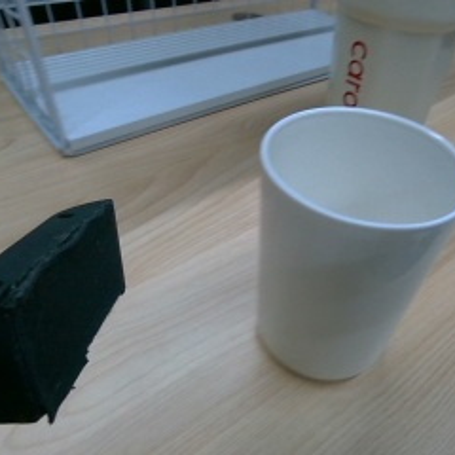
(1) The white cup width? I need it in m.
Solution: 0.063
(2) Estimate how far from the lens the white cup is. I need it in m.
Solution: 0.124
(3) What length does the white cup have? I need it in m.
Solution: 0.113
